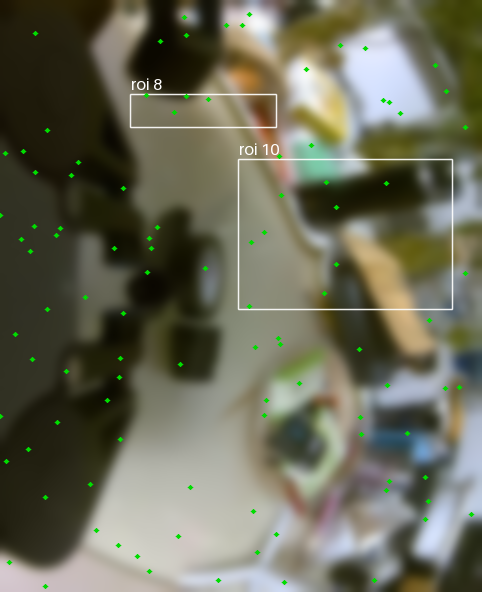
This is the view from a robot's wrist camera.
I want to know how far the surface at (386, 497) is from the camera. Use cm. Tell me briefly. Around 40.4 cm.
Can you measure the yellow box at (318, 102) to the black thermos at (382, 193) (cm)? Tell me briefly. It comes to 14.7 cm.
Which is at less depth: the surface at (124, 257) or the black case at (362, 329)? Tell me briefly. The surface at (124, 257), it seems.
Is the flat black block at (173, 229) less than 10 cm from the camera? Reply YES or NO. NO
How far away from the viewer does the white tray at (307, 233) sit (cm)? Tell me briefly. I'd say 40.1 cm.
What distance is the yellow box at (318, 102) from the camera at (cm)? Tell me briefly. I'd say 31.3 cm.
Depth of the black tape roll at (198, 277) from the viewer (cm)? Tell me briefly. Looks like 21.6 cm.
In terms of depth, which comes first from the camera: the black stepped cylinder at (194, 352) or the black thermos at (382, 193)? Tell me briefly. It's the black stepped cylinder.
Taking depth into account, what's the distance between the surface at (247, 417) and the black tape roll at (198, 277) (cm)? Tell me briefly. Approximately 18.0 cm.
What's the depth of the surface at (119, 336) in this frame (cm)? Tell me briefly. Maybe 8.9 cm.
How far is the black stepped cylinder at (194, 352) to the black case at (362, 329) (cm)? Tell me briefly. About 26.5 cm apart.
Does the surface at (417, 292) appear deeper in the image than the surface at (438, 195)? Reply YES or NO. YES
